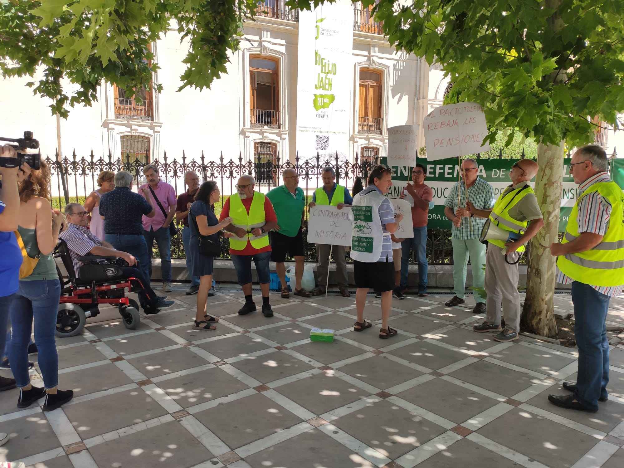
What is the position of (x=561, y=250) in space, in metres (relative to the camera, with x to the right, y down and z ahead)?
(2.04, 0.13, 3.70)

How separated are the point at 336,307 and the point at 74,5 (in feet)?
16.4

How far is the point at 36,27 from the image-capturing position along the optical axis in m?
6.53

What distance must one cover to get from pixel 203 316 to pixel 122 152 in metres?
18.2

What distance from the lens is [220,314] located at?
6270mm

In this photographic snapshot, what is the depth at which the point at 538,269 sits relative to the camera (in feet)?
18.0

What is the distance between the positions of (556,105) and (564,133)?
0.46 metres

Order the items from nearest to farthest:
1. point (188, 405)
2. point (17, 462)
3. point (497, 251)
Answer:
point (17, 462), point (188, 405), point (497, 251)

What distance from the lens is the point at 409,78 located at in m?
27.3

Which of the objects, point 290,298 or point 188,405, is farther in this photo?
point 290,298

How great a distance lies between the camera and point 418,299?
7.12 metres

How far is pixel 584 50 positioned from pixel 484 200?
7.48 feet

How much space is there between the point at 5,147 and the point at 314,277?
5.25 metres

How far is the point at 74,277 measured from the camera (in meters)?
5.48

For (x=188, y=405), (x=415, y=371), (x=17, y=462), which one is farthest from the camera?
(x=415, y=371)

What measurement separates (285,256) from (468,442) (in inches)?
179

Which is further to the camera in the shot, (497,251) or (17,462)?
(497,251)

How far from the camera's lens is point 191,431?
3.30 m

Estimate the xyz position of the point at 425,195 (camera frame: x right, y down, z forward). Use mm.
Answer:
(1780, -598, 7090)

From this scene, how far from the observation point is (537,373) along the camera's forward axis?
436cm

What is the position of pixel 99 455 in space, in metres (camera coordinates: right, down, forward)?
(-1.41, 1.47, 3.00)

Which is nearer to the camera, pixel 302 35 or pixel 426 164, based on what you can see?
pixel 426 164

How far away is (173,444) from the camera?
314 cm
